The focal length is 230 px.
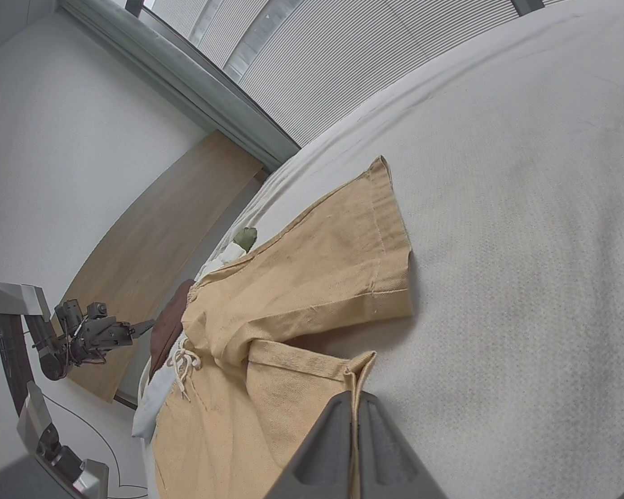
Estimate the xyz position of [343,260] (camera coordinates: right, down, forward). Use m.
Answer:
(0.026, 0.009, 0.191)

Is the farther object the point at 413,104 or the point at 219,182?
the point at 219,182

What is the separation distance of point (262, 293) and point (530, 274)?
225 mm

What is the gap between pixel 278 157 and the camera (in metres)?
1.402

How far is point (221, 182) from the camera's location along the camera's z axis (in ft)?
4.302

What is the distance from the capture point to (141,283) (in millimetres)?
933

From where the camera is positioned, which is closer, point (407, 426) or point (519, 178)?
point (407, 426)

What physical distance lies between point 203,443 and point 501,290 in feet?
1.022

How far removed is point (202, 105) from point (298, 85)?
577 millimetres

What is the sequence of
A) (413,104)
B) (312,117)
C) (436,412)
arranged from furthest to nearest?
(312,117) → (413,104) → (436,412)

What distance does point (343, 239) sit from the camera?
8.28 inches

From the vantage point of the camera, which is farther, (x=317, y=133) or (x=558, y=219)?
(x=317, y=133)

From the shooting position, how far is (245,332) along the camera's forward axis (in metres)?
0.139

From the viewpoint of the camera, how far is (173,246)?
1.066 m

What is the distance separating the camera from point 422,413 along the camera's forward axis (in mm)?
75

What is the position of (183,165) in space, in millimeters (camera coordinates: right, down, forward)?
(-715, -462, 1203)

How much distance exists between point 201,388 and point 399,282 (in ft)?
1.016

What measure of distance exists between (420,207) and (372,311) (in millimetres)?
98

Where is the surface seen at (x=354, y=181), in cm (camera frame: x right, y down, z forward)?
(5.6, -9.2, 30.8)

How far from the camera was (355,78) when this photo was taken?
0.987 m

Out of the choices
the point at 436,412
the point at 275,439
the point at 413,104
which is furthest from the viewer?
the point at 413,104

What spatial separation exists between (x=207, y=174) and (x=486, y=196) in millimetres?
1410

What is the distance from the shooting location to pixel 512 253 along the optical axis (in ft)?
0.277
